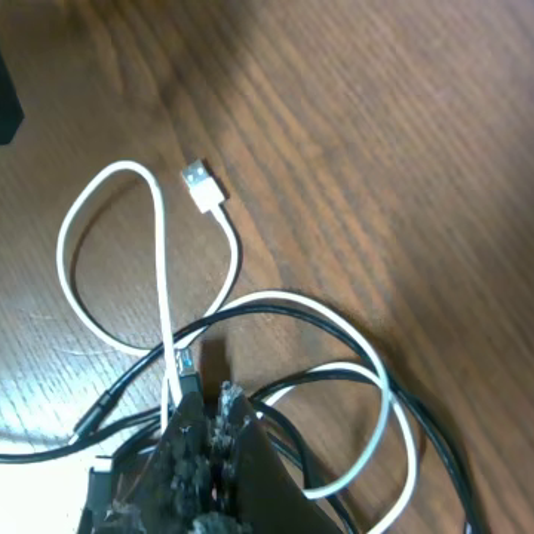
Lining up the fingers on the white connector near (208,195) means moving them 0.2 centimeters to the right and 0.0 centimeters up.
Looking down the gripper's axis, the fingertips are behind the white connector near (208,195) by 17.1 centimeters.
